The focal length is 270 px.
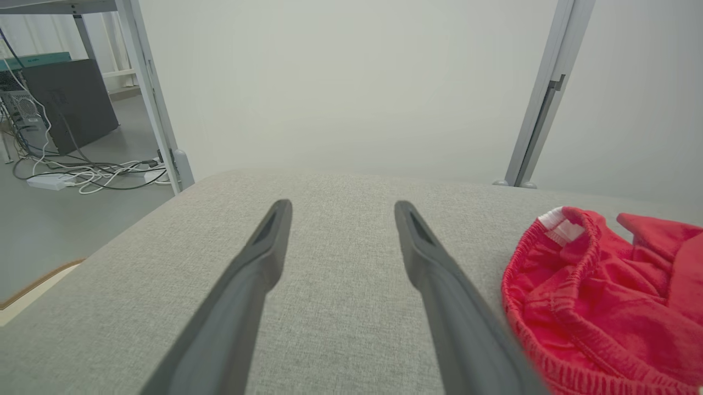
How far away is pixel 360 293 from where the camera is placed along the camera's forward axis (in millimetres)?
230

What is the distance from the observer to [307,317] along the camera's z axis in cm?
21.1

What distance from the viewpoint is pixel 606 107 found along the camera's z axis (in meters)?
0.57

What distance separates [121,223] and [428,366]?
1.18m

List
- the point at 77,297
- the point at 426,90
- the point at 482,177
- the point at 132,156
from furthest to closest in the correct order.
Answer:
the point at 132,156 → the point at 482,177 → the point at 426,90 → the point at 77,297

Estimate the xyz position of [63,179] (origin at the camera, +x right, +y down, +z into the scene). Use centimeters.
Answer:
(-130.6, -5.6, 115.2)

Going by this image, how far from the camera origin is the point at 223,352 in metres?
0.06

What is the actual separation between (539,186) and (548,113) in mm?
193

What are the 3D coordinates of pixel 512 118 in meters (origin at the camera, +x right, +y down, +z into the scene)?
(0.377, -0.172, 0.618)

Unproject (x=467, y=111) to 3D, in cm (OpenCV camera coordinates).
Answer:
(27.6, -19.0, 63.1)

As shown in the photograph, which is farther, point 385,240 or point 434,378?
point 385,240

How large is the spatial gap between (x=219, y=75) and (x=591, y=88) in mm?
891

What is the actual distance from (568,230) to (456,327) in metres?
0.22

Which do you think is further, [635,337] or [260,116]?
[260,116]

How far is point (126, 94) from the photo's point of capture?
261.4 centimetres

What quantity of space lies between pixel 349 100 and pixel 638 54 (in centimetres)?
61.8

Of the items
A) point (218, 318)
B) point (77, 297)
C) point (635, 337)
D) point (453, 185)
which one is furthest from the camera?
point (453, 185)

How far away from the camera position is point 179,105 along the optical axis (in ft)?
2.56

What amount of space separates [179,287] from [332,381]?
16.2 cm

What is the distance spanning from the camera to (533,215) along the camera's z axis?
1.081 ft

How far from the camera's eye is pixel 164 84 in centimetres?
75.3

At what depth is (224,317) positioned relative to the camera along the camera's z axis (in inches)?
2.39

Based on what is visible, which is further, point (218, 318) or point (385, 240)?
point (385, 240)
